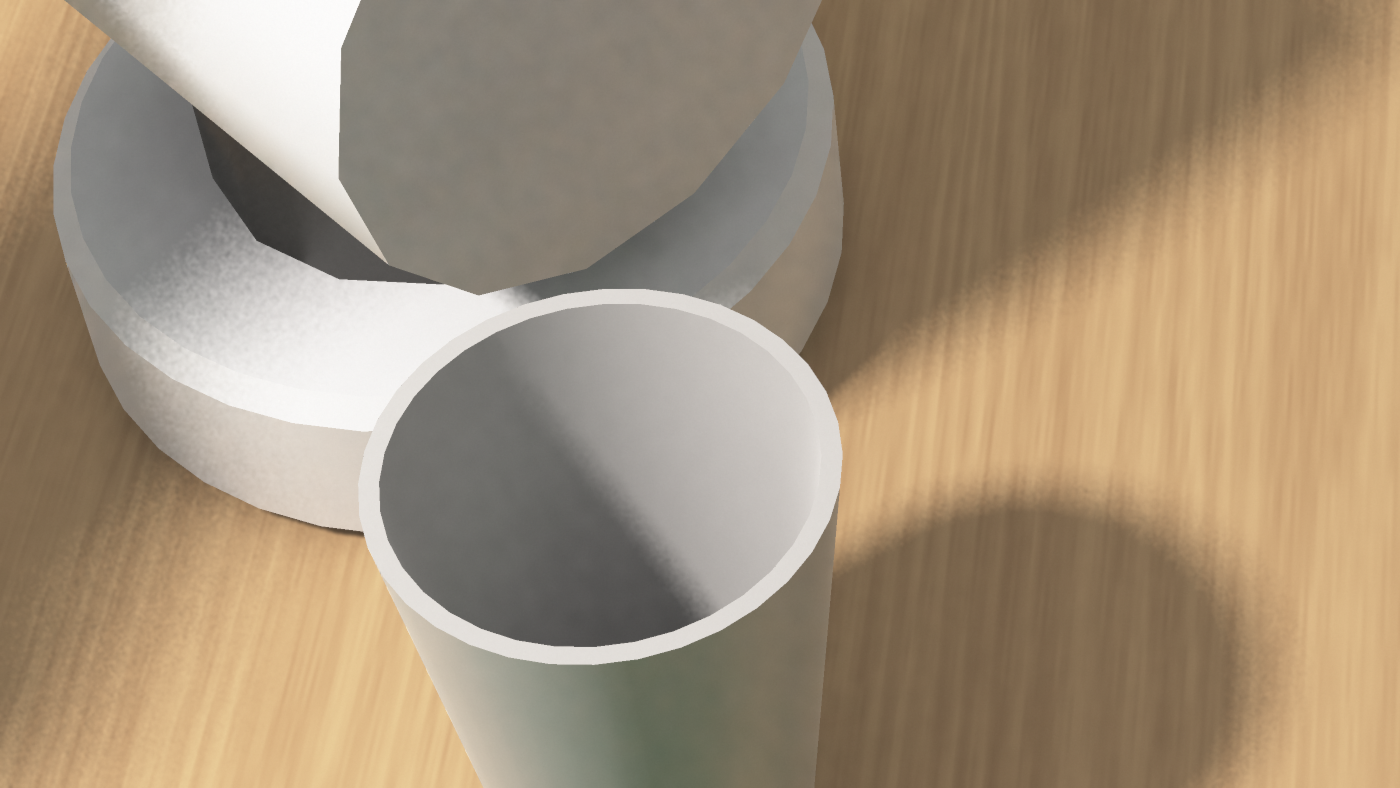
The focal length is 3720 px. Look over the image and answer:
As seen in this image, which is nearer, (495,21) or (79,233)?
(495,21)

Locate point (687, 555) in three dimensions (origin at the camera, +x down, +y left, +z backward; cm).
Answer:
(2.5, 0.2, -57.9)

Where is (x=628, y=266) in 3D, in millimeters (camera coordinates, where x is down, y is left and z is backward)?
(-21, 12, -618)

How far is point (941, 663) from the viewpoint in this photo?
0.60m

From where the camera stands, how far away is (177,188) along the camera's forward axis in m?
0.64

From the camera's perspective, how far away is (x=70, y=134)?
653 millimetres

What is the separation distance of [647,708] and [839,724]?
88 millimetres

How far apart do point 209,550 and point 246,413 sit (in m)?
0.03

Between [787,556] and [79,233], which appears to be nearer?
[787,556]

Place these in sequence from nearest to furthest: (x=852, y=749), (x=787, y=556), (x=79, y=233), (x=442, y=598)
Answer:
(x=787, y=556) → (x=442, y=598) → (x=852, y=749) → (x=79, y=233)

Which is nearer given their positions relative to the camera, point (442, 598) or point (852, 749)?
point (442, 598)

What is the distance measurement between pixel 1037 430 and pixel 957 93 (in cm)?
8.3

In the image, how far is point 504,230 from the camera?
1.908 feet

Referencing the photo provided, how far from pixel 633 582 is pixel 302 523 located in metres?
0.08

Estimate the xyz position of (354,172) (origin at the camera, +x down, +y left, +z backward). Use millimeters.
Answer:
(-33, 51, -550)

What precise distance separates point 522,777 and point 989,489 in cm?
12.1

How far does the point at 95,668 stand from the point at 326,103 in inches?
4.93

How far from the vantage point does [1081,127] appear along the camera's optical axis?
0.68 metres

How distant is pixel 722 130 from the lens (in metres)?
0.61

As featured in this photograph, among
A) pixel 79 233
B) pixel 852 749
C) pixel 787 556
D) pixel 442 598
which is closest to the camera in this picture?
pixel 787 556

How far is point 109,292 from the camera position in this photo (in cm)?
62.7

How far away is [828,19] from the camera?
703mm

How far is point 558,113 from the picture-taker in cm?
57.5
